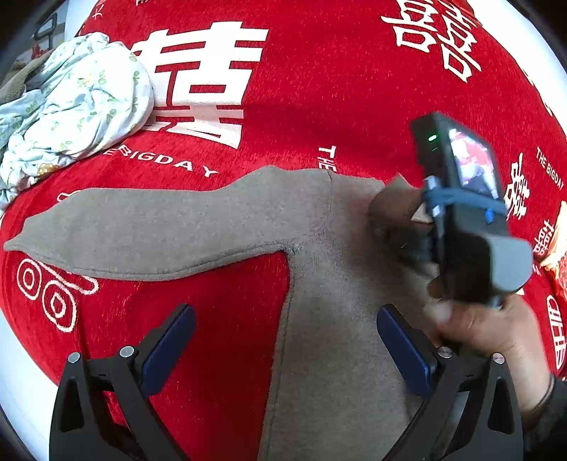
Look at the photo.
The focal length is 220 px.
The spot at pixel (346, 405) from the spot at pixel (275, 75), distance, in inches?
~19.3in
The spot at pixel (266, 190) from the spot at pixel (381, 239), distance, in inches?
~5.9in
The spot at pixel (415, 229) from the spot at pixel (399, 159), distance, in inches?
~13.3in
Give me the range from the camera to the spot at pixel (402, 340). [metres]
~0.078m
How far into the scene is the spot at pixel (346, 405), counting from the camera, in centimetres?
~12.7cm
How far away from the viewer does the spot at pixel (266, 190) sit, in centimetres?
~26.0cm
